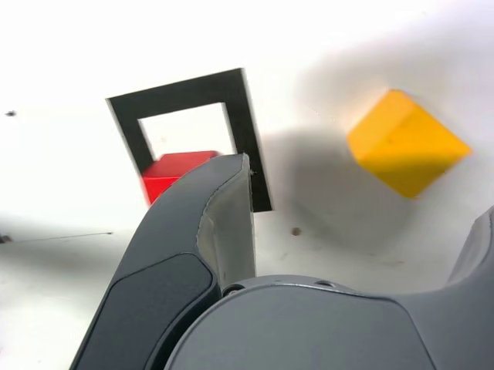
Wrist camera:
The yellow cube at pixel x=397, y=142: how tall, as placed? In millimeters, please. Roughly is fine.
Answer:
41
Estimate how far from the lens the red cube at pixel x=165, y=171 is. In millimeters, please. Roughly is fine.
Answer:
193
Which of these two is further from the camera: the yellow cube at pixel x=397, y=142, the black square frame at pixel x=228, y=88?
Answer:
black square frame
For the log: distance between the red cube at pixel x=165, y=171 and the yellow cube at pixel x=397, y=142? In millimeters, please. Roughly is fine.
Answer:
136
